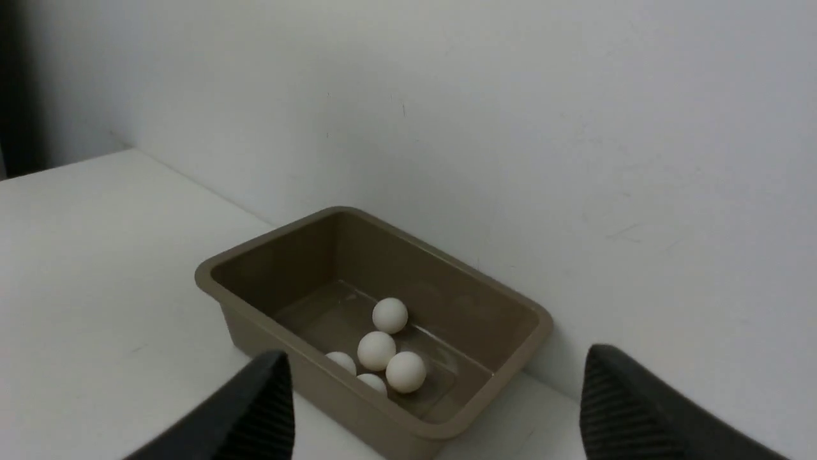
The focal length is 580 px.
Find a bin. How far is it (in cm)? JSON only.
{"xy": [447, 294], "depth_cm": 65.7}
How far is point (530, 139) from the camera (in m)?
0.57
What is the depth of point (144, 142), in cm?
93.1
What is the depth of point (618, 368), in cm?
10.3
